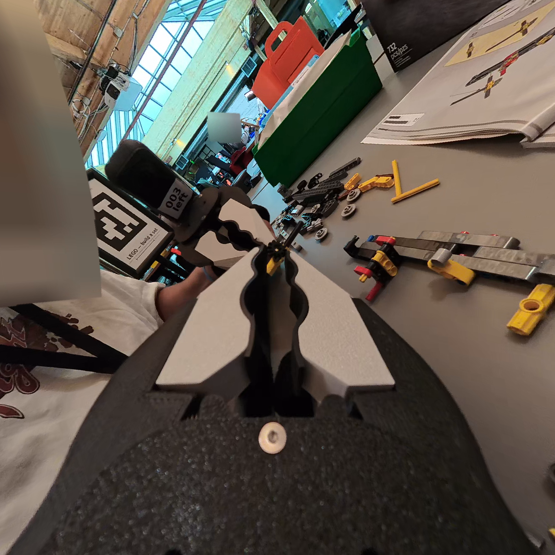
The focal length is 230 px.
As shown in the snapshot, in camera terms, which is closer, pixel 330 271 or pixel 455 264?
pixel 455 264

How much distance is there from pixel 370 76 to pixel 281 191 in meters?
0.27

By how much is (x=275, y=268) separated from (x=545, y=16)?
0.33 metres

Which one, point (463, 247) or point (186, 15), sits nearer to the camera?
point (463, 247)

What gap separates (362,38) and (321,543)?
23.83 inches

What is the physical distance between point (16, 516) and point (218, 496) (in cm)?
27.4

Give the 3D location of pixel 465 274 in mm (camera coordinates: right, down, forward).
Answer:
(105, -2, 130)

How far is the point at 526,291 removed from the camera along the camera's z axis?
0.11 metres

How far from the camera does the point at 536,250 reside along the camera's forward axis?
118 mm

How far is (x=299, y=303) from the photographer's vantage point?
0.10 meters

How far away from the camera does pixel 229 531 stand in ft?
0.12

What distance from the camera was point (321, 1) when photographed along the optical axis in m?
4.30

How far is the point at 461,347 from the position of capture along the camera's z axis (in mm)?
118

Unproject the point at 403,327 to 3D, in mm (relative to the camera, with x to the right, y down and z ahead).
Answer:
(79, 31, 146)

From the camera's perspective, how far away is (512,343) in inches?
4.12

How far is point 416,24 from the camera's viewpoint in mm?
360

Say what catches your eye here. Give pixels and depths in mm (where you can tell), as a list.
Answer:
- long grey beam assembly (450, 249)
- yellow connector (272, 264): 159 mm

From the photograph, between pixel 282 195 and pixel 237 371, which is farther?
pixel 282 195
